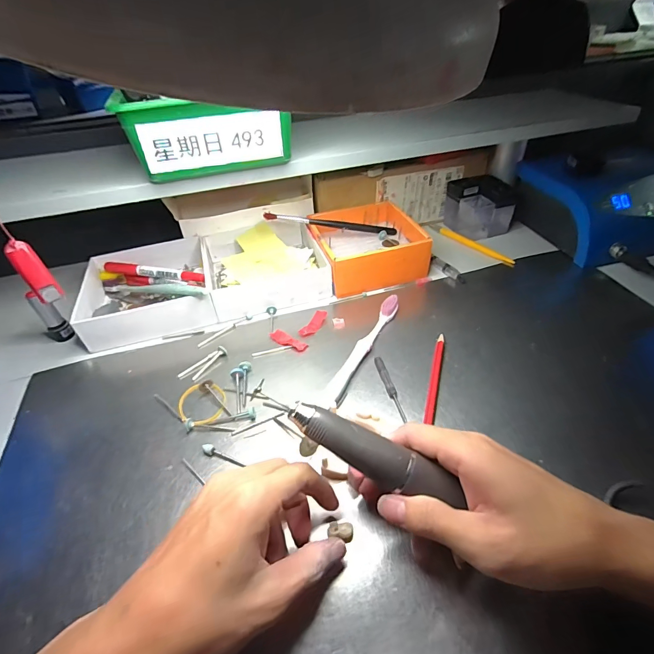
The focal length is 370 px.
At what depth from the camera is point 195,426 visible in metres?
0.302

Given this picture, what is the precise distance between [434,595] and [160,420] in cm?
23.7

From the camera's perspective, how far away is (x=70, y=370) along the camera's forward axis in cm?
37.4

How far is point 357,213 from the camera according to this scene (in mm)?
491

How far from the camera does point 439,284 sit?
17.47 inches

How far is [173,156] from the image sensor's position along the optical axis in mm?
330

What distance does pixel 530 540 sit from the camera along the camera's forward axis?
168 mm

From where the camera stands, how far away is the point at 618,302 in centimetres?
40.5

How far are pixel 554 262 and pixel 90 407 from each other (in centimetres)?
53.3

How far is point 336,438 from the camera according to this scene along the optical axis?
0.208 m

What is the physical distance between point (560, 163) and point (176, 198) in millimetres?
500

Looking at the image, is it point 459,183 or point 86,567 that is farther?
point 459,183

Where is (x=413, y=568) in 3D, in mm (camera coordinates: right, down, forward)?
(52, 144, 220)

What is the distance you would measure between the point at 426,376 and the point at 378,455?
0.440 ft

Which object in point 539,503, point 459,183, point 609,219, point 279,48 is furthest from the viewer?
point 459,183

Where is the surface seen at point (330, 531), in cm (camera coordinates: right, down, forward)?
(0.2, 12.8, 23.2)

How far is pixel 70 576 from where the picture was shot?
0.762 feet

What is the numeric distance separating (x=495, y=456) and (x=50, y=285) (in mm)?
315

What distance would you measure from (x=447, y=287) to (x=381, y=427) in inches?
9.31

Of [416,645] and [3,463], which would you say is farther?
[3,463]

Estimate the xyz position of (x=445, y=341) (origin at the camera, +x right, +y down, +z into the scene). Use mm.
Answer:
(116, 14, 358)

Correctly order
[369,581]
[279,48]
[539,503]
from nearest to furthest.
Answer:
[279,48], [539,503], [369,581]

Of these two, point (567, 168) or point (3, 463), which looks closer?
point (3, 463)
